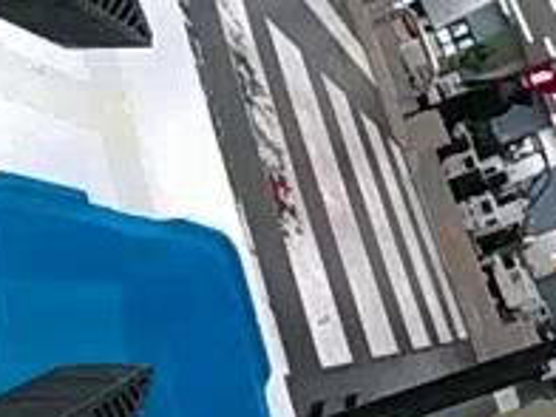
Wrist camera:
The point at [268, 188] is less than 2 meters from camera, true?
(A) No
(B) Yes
(A)

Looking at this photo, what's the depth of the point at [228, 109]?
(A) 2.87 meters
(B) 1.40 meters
(A)

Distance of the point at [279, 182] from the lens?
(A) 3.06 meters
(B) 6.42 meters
(A)

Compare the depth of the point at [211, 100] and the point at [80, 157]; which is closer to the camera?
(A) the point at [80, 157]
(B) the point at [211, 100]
(A)

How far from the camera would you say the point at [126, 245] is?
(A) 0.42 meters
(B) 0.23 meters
(A)

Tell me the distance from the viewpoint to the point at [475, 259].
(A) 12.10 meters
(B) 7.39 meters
(B)

